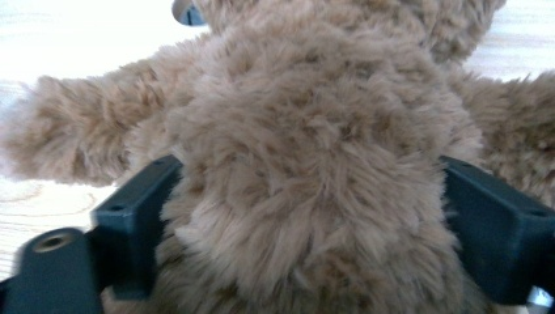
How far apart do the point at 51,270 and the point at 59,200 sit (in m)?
0.16

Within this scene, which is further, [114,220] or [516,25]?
[516,25]

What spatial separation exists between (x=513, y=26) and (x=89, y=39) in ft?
1.01

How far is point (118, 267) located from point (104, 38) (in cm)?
22.7

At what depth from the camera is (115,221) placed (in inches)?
2.50

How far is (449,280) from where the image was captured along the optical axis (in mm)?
76

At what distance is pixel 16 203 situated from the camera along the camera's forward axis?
0.18 metres

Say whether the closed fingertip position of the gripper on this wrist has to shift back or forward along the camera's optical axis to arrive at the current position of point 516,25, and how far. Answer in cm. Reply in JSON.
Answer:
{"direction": "forward", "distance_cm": 7.1}

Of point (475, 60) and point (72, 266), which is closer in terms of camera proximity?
point (72, 266)

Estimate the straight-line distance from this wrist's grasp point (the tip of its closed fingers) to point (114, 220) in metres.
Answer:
0.07

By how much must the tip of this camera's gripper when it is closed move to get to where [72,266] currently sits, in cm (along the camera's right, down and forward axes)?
(-4.8, 1.2, -5.9)

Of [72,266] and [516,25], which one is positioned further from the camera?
[516,25]

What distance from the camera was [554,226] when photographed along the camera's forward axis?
0.06m

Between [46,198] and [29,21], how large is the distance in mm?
171

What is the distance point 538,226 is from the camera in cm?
6.1

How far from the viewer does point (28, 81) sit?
0.22 meters

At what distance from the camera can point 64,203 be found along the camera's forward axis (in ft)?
0.59

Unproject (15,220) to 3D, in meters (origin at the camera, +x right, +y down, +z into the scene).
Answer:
(-0.166, 0.040, 0.180)

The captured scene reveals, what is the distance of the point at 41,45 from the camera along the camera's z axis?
0.23 m

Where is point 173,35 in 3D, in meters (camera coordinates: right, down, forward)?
(-0.079, -0.094, 0.218)

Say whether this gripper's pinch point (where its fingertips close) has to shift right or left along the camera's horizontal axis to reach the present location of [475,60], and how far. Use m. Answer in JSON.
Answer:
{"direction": "right", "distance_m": 0.117}

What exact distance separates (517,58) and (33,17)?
0.37 m

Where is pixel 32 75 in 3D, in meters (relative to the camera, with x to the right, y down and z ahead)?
(-0.193, -0.065, 0.223)

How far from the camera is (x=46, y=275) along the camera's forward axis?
0.05 meters
